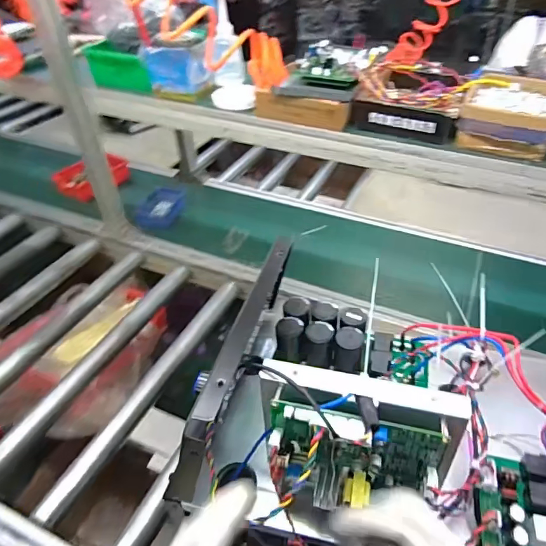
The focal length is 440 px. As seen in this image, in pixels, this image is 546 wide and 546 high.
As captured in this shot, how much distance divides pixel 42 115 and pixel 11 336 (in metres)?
1.139

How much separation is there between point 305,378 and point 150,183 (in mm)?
1257

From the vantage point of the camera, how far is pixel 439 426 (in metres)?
0.355

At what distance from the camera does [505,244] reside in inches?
45.43

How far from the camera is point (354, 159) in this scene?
0.836 meters

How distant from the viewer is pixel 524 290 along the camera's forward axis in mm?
1020

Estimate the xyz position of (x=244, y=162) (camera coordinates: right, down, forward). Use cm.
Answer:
(-9.8, -39.9, 157.9)

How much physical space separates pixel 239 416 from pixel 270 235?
2.782ft

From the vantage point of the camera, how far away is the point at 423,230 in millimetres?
1201

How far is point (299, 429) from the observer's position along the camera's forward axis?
398 millimetres

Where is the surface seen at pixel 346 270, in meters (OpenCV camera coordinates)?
(0.215, -0.010, 1.260)

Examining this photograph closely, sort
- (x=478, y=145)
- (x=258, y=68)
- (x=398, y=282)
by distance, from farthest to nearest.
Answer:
(x=398, y=282)
(x=258, y=68)
(x=478, y=145)

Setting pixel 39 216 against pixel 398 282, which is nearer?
pixel 398 282

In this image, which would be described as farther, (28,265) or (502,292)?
(28,265)

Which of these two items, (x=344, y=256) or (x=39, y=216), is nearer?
(x=344, y=256)

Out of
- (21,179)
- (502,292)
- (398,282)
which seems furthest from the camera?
(21,179)

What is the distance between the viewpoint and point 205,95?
94.2 cm

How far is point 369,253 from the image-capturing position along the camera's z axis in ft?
4.046

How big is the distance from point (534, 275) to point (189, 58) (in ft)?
2.964

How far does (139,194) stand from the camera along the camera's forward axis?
4.937 feet

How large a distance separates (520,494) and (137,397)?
0.684 metres

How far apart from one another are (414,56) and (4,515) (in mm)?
1707

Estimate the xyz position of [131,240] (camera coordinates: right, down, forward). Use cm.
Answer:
(-38.9, -9.4, 126.3)
